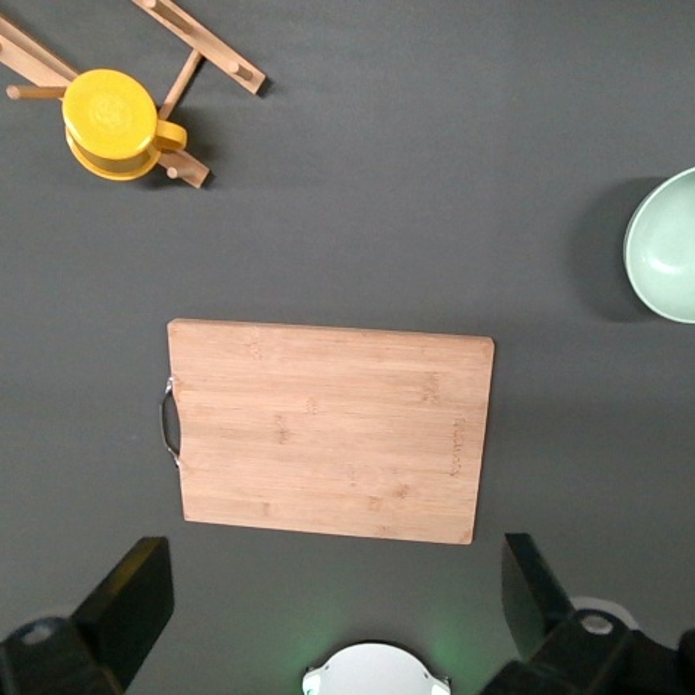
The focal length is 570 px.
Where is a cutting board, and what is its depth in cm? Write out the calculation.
Location: (319, 430)
Edges: (179, 418), (482, 442)
Span in the image = sqrt((482 - 179)^2 + (442 - 418)^2) = 304 px
Actual span ≈ 32.5 cm
Distance = focal length * actual span / span in the image = 570 * 32.5 / 304 = 60.9 cm
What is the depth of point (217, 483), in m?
0.64
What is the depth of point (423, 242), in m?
0.54
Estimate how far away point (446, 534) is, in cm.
63.1
